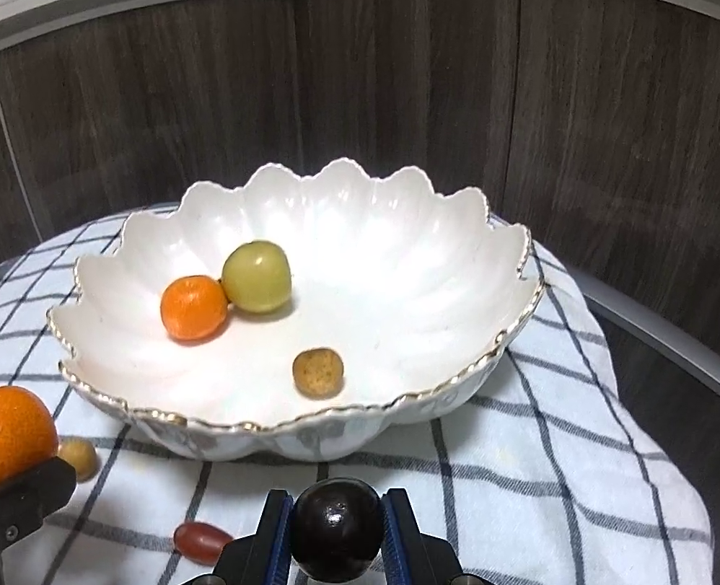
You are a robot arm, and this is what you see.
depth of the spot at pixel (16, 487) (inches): 3.7
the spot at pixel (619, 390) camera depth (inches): 17.6
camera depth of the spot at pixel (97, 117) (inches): 19.2
